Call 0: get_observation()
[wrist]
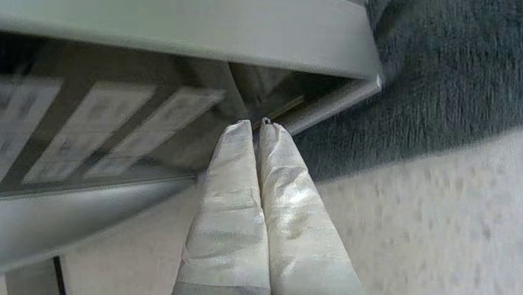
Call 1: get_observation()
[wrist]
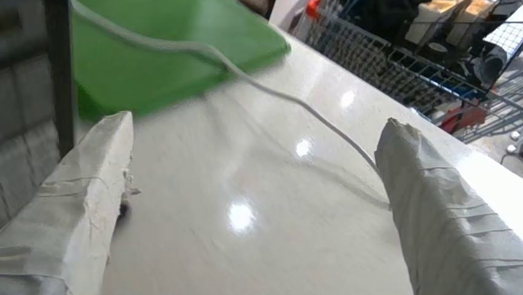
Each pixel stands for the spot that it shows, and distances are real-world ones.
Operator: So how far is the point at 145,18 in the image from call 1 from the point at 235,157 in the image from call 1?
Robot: Somewhere around 28.0 cm.
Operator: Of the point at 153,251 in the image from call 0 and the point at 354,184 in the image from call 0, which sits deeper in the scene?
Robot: The point at 153,251 in the image from call 0 is further.
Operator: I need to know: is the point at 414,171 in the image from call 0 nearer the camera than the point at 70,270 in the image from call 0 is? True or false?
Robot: true
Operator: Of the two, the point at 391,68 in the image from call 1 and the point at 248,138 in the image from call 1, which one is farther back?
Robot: The point at 391,68 in the image from call 1 sits farther back.
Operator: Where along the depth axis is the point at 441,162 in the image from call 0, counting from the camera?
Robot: The point at 441,162 in the image from call 0 sits about 14.5 cm away.
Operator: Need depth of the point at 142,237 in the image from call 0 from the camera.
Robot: Its depth is about 26.7 cm.
